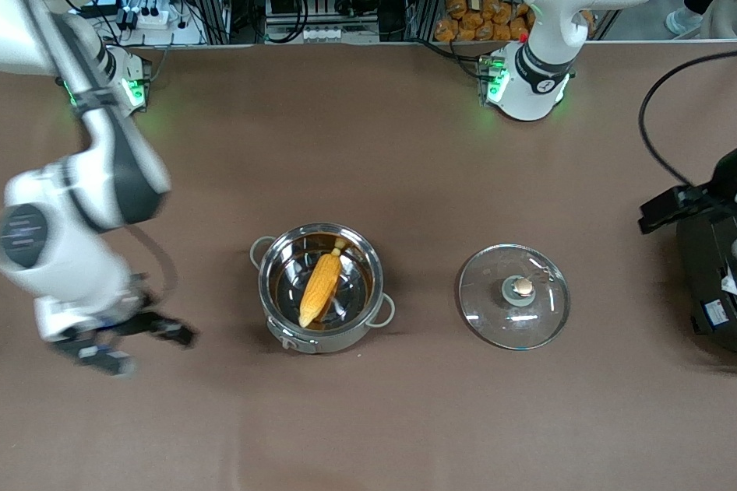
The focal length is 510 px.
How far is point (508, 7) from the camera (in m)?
2.12
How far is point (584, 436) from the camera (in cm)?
99.9
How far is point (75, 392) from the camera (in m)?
1.05
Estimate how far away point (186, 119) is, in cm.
128.3
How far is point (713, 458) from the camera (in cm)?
98.3
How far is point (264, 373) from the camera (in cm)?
106.2
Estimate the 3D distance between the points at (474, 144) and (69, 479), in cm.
114.5
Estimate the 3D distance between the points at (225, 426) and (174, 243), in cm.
42.7
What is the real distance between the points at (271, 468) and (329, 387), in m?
0.19
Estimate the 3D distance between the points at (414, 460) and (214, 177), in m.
0.77
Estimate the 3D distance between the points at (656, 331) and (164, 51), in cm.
134.2
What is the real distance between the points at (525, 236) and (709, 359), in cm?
43.6
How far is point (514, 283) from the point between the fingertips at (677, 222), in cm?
40.6
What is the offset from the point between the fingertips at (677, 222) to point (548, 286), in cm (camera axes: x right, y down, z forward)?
3.7, 8.9, 44.6
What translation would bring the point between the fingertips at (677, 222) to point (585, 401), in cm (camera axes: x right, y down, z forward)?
7.4, 31.7, 36.3
